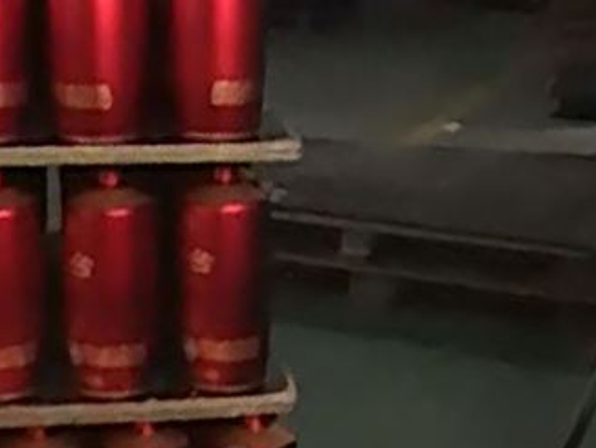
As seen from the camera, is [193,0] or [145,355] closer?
[193,0]

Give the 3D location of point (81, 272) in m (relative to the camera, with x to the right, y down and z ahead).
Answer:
(-0.188, 0.042, 1.140)

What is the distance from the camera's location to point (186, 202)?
45.24 inches

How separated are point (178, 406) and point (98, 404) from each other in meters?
0.07

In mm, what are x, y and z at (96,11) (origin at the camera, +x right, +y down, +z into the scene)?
(-168, -176, 1087)

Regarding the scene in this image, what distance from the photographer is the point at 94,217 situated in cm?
113.3

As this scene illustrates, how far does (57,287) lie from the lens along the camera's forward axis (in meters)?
1.17

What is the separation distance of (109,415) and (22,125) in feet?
0.88

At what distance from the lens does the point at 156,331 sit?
1.20 meters

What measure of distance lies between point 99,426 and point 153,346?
88mm

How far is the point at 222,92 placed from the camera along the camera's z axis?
44.14 inches

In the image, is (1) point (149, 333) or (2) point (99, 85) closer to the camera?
(2) point (99, 85)

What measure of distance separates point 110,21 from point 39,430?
0.37 metres

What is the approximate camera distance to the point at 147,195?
3.753ft

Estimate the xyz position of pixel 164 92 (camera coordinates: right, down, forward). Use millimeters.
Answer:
(-113, -110, 1103)

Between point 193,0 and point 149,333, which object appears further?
point 149,333

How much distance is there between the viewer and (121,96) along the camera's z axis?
109.9cm

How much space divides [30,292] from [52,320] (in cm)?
3.2

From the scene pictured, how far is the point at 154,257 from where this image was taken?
117.8cm

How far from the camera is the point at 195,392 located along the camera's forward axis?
1.18 metres

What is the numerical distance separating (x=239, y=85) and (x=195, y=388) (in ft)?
0.91
